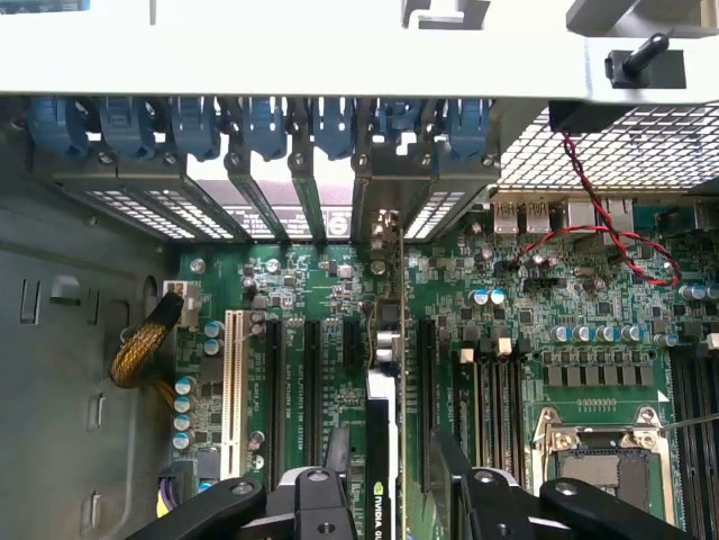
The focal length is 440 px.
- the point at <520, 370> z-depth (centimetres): 41.7
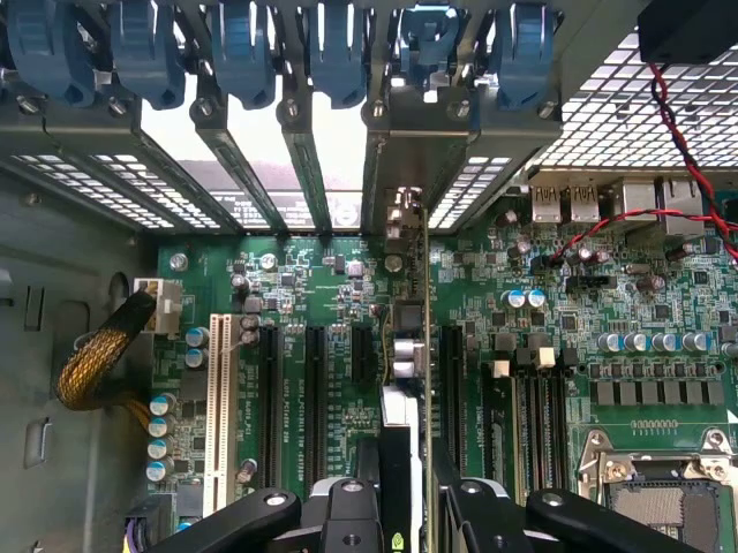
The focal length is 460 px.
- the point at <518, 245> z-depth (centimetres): 43.1
